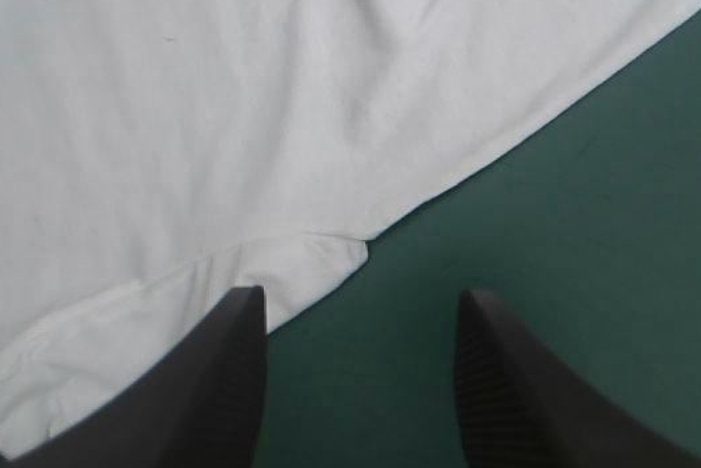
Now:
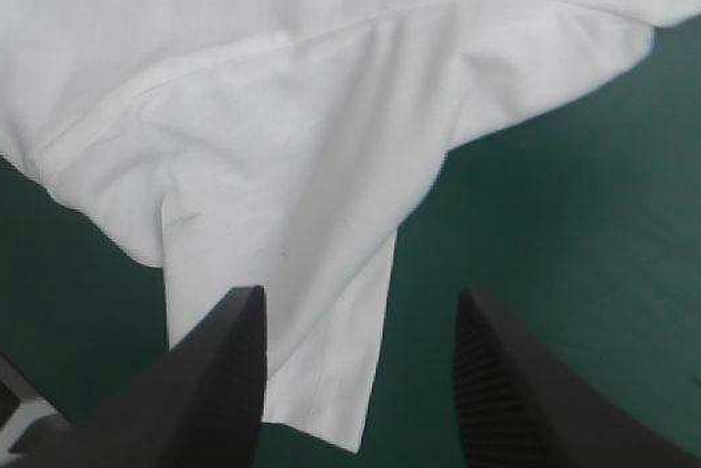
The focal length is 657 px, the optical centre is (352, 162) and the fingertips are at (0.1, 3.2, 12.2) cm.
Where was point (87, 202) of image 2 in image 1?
out of view
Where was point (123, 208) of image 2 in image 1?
[19, 433]
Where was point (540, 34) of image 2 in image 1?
[295, 255]
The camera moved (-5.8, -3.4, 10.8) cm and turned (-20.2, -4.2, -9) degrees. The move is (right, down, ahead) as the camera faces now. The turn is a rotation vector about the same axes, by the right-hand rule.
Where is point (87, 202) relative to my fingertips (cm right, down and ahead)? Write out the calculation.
In image 1: out of view, so can't triangulate
Depth ≈ 24.8 cm
Right of the camera = (x − centre x) × depth ÷ focal length = (87 − 352) × 24.8 ÷ 657 = -10.0 cm
Down from the camera = (y − centre y) × depth ÷ focal length = (202 − 162) × 24.8 ÷ 657 = 1.5 cm
Offset = (right, down, depth) − fingertips = (-10.0, 1.5, 24.8) − (0.1, 3.2, 12.2) = (-10.1, -1.7, 12.6) cm
Between the fingers? no
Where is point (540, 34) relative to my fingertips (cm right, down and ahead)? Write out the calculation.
In image 1: (295, 255)
Lens distortion: small
Corrected for the turn = (295, 255) rotated by (20.2, 4.2, 9) degrees = (348, 15)
Disparity in x = 348 − 540 = -192 px
Pixels from centre = 348 − 352 = -4 px
Depth = (focal length × move right − pixels from centre × move ahead) ÷ disparity = (657 × (-5.8) − (-4) × 10.8) ÷ (-192) = (-3810.6 − (-43.2)) ÷ (-192) = -3767.4 ÷ (-192) = 19.6 cm
Right of the camera = (x − centre x) × depth ÷ focal length = (540 − 352) × 19.6 ÷ 657 = 5.6 cm
Down from the camera = (y − centre y) × depth ÷ focal length = (34 − 162) × 19.6 ÷ 657 = -3.8 cm
Offset = (right, down, depth) − fingertips = (5.6, -3.8, 19.6) − (0.1, 3.2, 12.2) = (5.5, -7.0, 7.4) cm
Between the fingers? no
